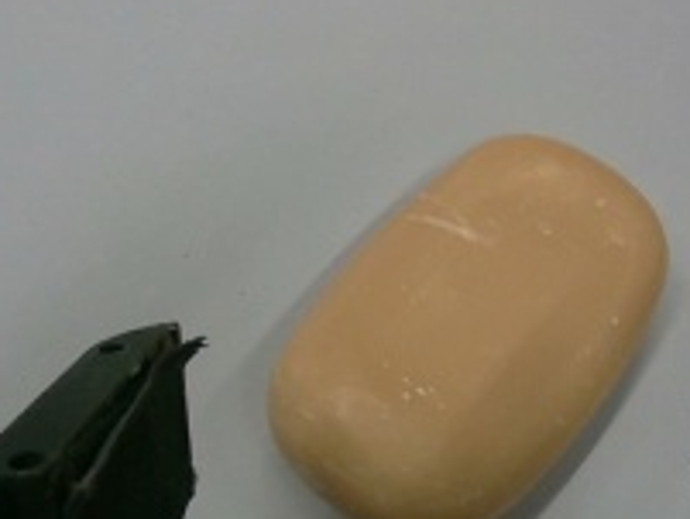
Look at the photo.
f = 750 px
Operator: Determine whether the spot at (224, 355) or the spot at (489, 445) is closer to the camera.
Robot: spot at (489, 445)
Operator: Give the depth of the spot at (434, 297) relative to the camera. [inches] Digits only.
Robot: 5.7
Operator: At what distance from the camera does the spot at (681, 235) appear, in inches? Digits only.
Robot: 6.8
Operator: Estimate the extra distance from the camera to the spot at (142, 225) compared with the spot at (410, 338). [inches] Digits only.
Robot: 1.9
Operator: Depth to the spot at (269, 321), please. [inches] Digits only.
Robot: 6.8
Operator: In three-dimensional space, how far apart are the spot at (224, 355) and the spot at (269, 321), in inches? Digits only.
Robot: 0.5
